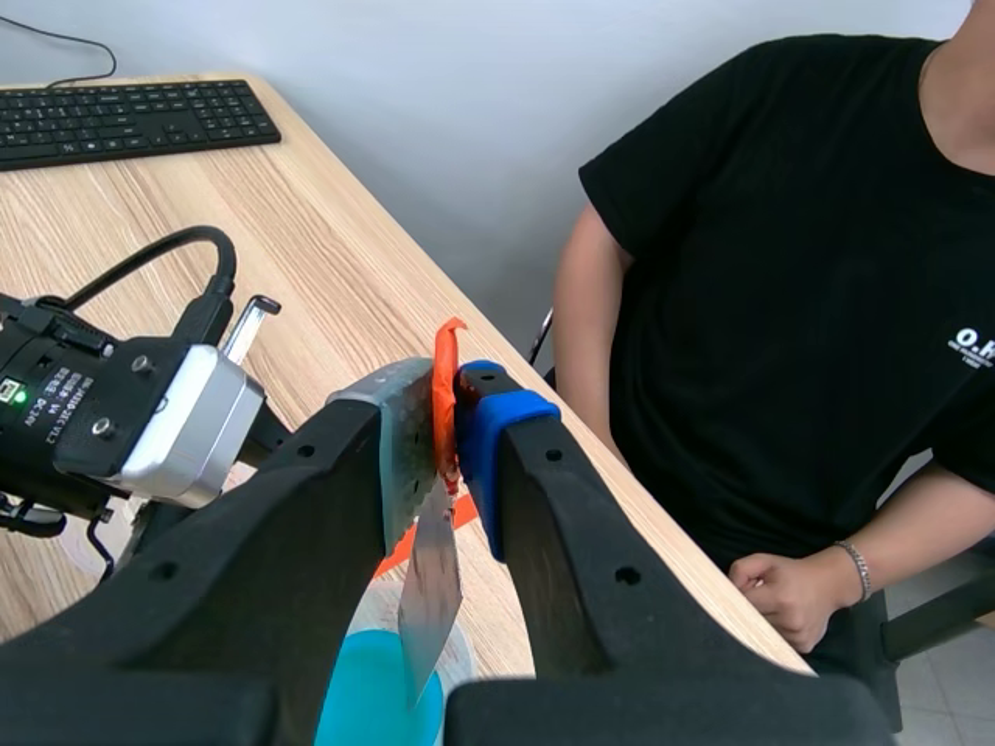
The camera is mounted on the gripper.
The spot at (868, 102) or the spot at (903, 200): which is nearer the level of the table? the spot at (903, 200)
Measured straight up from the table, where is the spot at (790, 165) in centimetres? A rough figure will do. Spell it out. twenty centimetres
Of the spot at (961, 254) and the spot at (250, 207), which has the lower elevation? the spot at (250, 207)
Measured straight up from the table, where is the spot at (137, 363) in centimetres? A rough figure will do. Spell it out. twenty-four centimetres
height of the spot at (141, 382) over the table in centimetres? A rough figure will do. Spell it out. twenty-three centimetres
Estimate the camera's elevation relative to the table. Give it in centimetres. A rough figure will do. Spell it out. forty-one centimetres
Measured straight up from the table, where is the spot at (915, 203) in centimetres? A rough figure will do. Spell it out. twenty-two centimetres
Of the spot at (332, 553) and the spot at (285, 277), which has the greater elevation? the spot at (332, 553)
